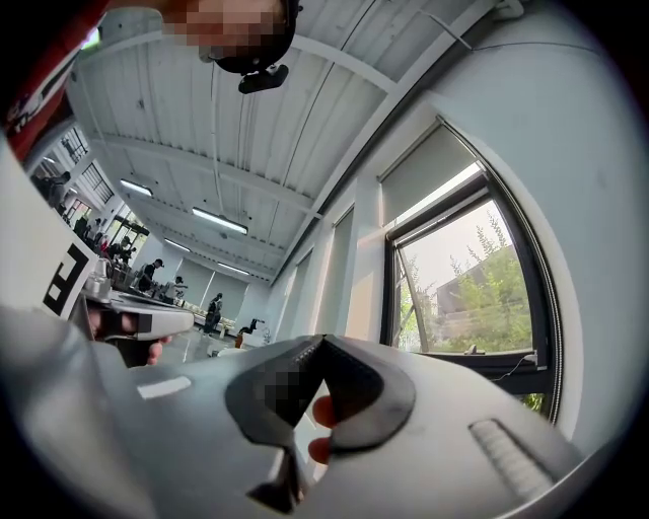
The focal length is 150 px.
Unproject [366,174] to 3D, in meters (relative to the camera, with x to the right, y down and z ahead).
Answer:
(0.385, -0.762, 1.252)

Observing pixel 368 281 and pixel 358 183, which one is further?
pixel 358 183

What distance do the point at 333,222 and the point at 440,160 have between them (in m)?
1.446

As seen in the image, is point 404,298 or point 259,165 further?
point 259,165

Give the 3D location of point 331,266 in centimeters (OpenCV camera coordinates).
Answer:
(7.9, 7.6, 168.1)

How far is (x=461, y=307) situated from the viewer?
0.647m

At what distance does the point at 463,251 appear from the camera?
0.651m

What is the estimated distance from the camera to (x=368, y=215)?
1030 mm

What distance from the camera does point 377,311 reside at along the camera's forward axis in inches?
30.72

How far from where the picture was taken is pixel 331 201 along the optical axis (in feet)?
6.283

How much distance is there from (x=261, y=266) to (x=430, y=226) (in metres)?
4.279

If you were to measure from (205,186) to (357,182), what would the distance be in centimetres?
253.8

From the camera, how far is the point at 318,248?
1.855 metres

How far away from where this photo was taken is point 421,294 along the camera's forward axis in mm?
876

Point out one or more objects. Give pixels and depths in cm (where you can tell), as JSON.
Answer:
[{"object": "pane", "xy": [478, 295]}, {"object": "grey screen", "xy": [430, 172], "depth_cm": 75.6}]

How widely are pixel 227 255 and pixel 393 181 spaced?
14.592 feet

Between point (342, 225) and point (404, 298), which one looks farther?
point (342, 225)

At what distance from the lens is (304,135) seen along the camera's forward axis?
134.1cm
